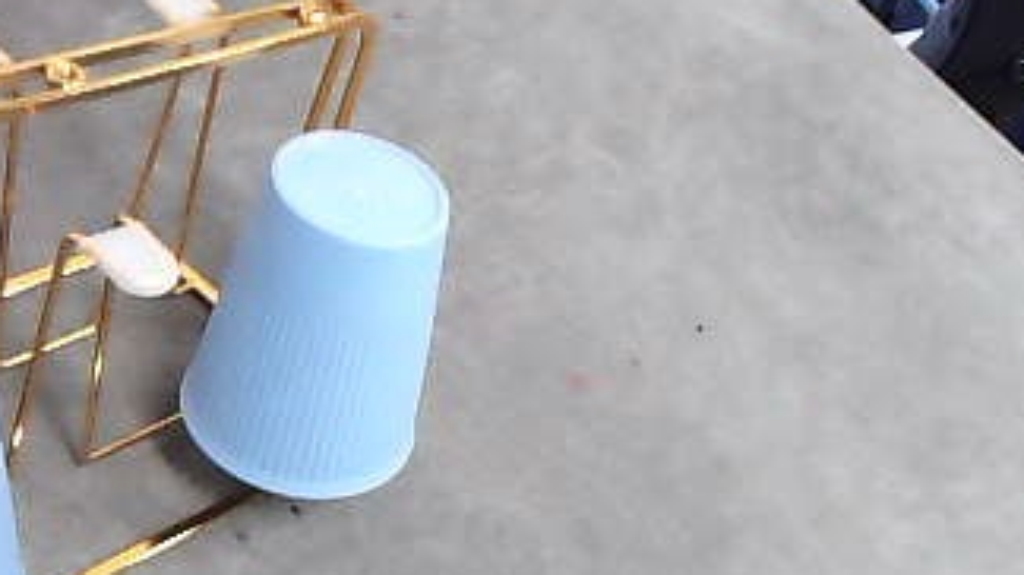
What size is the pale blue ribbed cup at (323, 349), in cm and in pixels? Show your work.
Physical size ≈ 12.8 cm
Edge pixels: (268, 488), (403, 150)
Size in the image = √((403 - 268)² + (488 - 150)²) = 364 px
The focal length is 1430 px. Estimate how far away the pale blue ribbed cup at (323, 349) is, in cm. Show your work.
Distance = focal length · physical size / size in the image = 1430 · 12.8 / 364 = 50.3 cm
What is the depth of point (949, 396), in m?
0.776
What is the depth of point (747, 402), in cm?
70.4
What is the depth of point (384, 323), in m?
0.484
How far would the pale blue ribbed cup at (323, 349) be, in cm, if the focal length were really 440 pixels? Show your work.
Distance = focal length · physical size / size in the image = 440 · 12.8 / 364 = 15.5 cm
